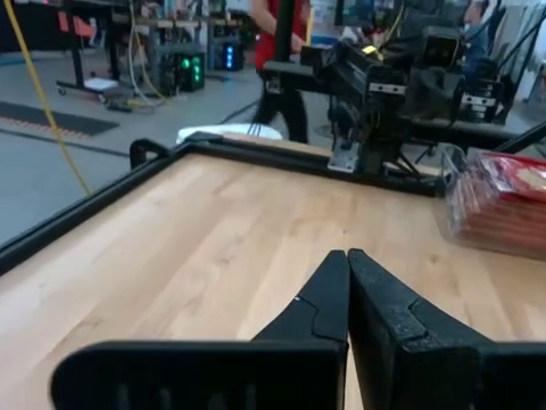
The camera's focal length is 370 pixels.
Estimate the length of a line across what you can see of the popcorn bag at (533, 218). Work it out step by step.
Real size ≈ 14.8 cm
Edges: (527, 256), (543, 161)
Size in pixels = sqrt((543 - 527)^2 + (256 - 161)^2) = 96 px
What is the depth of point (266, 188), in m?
0.642
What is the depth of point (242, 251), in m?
0.466
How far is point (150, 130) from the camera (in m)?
3.411
